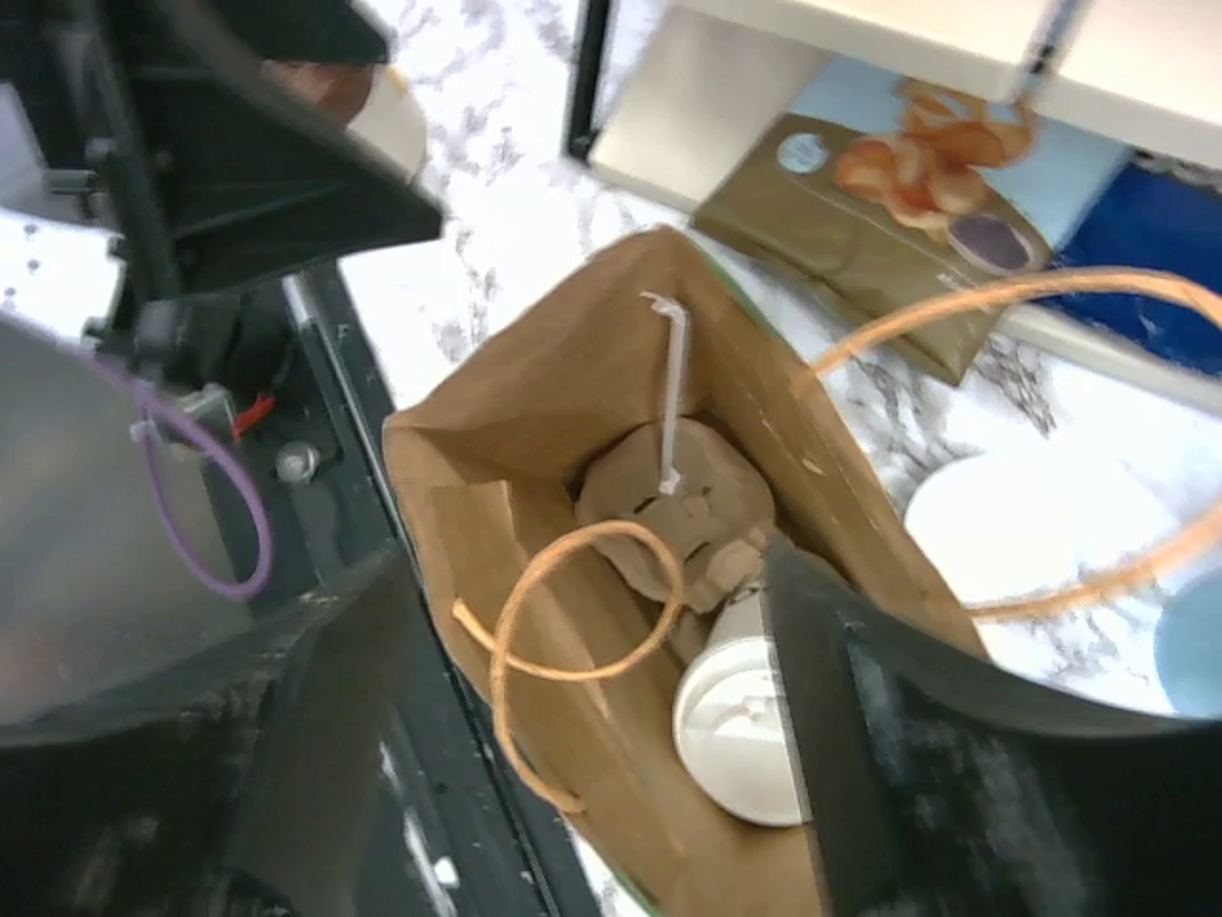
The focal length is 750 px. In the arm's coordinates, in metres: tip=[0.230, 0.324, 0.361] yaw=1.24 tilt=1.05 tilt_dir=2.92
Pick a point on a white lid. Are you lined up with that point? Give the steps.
White lid: at (732, 740)
Where the gripper would land if it went straight down: (701, 578)
Gap right in the picture ≈ 0.018 m
Gap up in the picture ≈ -0.072 m
Picture right, in the arm's axes = (cos(yaw), sin(yaw)) = (cos(1.24), sin(1.24)) = (0.325, 0.946)
Picture up, in the arm's axes = (-sin(yaw), cos(yaw)) = (-0.946, 0.325)
Move = gap right · picture right + gap up · picture up = 0.018 · (0.325, 0.946) + (-0.072) · (-0.946, 0.325) = (0.074, -0.006) m
New position = tip + move = (0.230, 0.324) + (0.074, -0.006) = (0.304, 0.318) m
Length of the move = √(0.074² + (-0.006)²) = 0.074 m
Lined up (within 0.02 m)? 0.074 ≥ 0.02, so no
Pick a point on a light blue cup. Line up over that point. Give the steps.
Light blue cup: at (1190, 629)
Where the gripper would land if it went straight down: (701, 578)
Gap right in the picture ≈ 0.266 m
Gap up in the picture ≈ -0.031 m
Picture right, in the arm's axes = (cos(yaw), sin(yaw)) = (cos(1.24), sin(1.24)) = (0.325, 0.946)
Picture up, in the arm's axes = (-sin(yaw), cos(yaw)) = (-0.946, 0.325)
Move = gap right · picture right + gap up · picture up = 0.266 · (0.325, 0.946) + (-0.031) · (-0.946, 0.325) = (0.116, 0.242) m
New position = tip + move = (0.230, 0.324) + (0.116, 0.242) = (0.346, 0.566) m
Length of the move = √(0.116² + 0.242²) = 0.268 m
Lined up already (within 0.02 m)? 0.268 ≥ 0.02, so no
